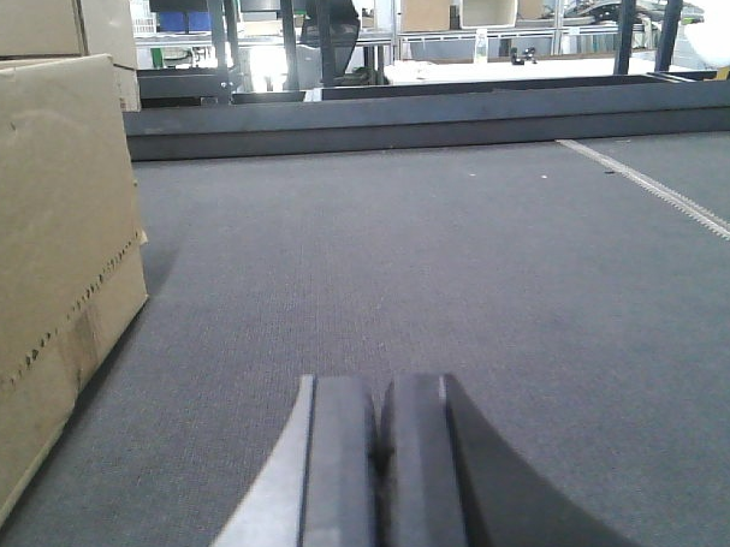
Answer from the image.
Input: Measure how much further back the spot at (83, 22) is relative to the carton at (53, 251). [meters]
Output: It's 0.582 m deeper.
Input: What's the camera depth reading for the spot at (143, 120)? [meters]
Output: It's roughly 0.886 m from the lens.
Input: What is the distance between the camera and the spot at (166, 447)? [meters]
Output: Its depth is about 0.339 m.
Input: What's the distance to the spot at (193, 492) from the camera position? [meters]
Output: Depth: 0.308 m.
